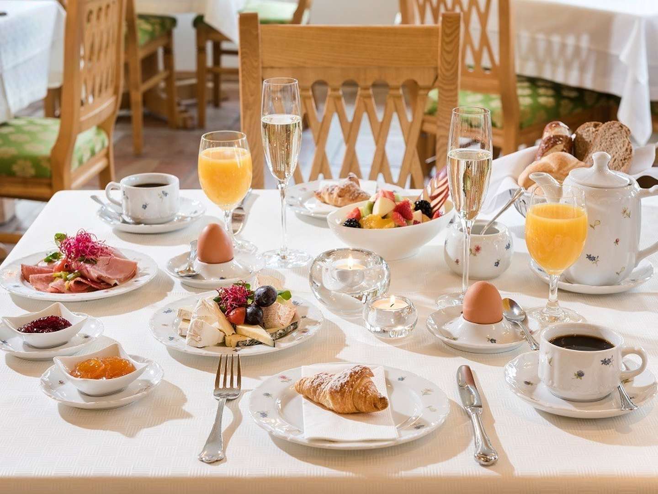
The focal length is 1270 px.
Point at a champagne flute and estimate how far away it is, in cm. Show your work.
Pixel: (468, 178)
Endpoints: (458, 304), (474, 107)
Size in the image = √((474 - 458)² + (304 - 107)²) = 198 px
Actual size ≈ 22.9 cm
Distance from the camera = focal length · actual size / size in the image = 1270 · 22.9 / 198 = 146.9 cm
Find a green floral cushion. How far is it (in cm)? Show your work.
Pixel: (532, 101)
Endpoints: (427, 103), (609, 99)
Size in the image = √((609 - 427)² + (103 - 99)²) = 182 px
Actual size ≈ 47.3 cm
Distance from the camera = focal length · actual size / size in the image = 1270 · 47.3 / 182 = 330.1 cm
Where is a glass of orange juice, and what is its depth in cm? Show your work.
Pixel: (556, 242)
Endpoints: (552, 323), (557, 187)
Size in the image = √((557 - 552)² + (323 - 187)²) = 136 px
Actual size ≈ 15.5 cm
Distance from the camera = focal length · actual size / size in the image = 1270 · 15.5 / 136 = 144.7 cm
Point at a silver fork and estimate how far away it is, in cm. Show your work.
Pixel: (221, 397)
Endpoints: (209, 462), (233, 355)
Size in the image = √((233 - 209)² + (462 - 355)²) = 110 px
Actual size ≈ 10.6 cm
Distance from the camera = focal length · actual size / size in the image = 1270 · 10.6 / 110 = 122.4 cm
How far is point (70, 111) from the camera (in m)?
2.874
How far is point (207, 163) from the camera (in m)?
1.696
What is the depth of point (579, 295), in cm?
155.8
